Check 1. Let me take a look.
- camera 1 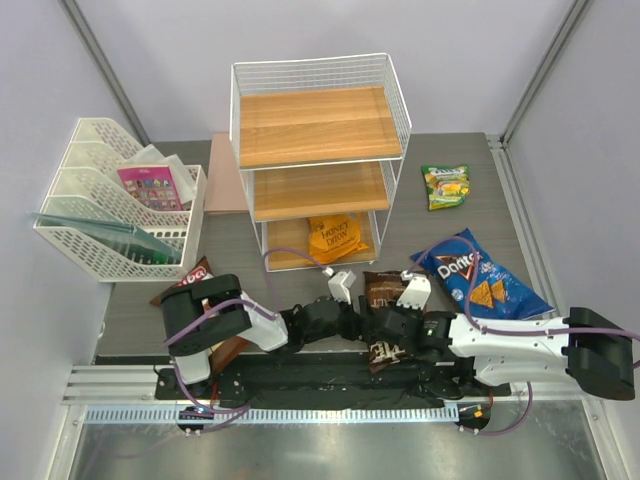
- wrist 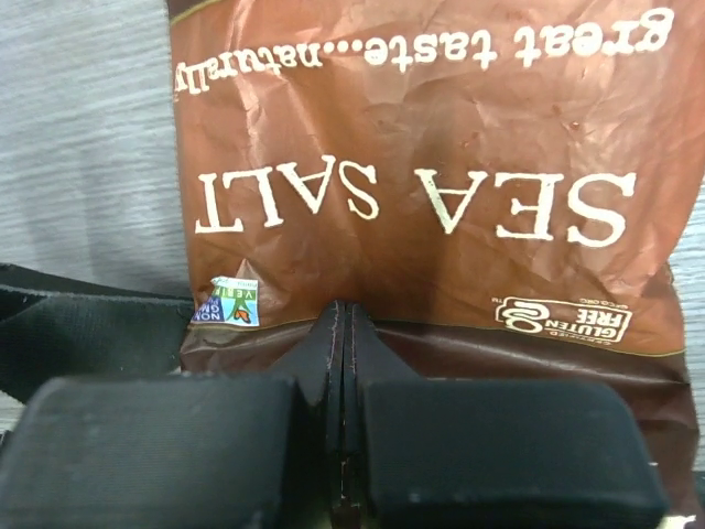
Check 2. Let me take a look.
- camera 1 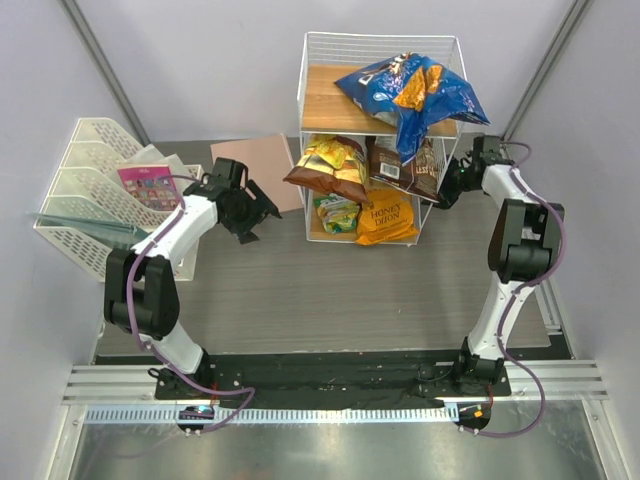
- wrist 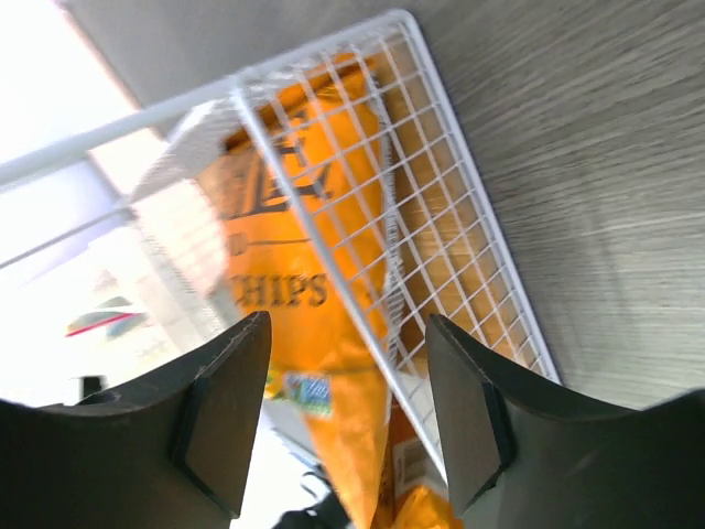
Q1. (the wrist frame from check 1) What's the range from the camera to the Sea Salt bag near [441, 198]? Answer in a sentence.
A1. The photo places the Sea Salt bag near [441, 198] at a depth of 11.1 centimetres.

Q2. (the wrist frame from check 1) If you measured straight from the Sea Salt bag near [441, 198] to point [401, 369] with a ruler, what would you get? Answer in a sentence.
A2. The Sea Salt bag near [441, 198] and point [401, 369] sit about 4.6 centimetres from each other.

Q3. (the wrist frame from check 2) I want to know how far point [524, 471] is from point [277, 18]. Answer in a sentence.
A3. Point [524, 471] and point [277, 18] are 22.2 centimetres apart.

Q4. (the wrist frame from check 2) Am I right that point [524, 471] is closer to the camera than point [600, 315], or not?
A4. yes

